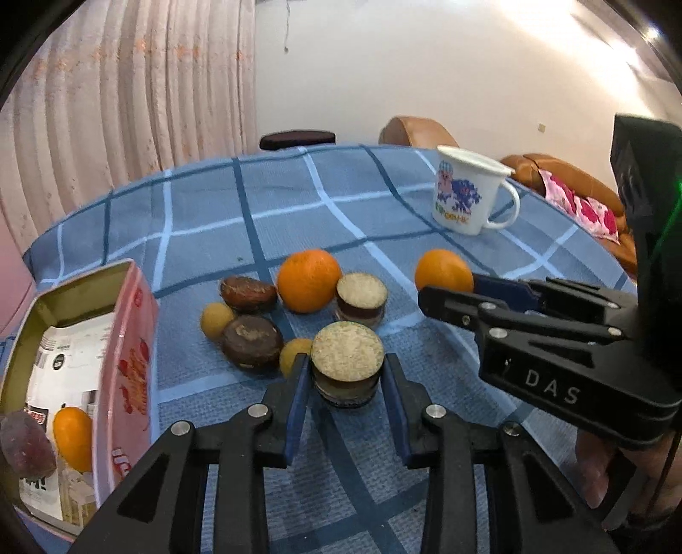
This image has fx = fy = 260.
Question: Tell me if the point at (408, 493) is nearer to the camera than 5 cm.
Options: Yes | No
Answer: No

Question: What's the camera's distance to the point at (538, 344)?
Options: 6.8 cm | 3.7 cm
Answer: 6.8 cm

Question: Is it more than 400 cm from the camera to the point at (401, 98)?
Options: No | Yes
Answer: No

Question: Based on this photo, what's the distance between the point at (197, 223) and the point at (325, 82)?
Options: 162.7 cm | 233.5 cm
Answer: 233.5 cm

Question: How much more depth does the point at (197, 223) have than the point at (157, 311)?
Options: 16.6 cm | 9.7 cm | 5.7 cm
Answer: 9.7 cm

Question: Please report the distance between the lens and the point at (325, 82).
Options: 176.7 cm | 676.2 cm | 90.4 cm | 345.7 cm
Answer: 176.7 cm

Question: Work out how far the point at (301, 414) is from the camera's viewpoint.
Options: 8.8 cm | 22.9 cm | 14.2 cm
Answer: 8.8 cm

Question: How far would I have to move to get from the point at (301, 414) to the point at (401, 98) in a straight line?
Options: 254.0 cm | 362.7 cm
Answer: 254.0 cm

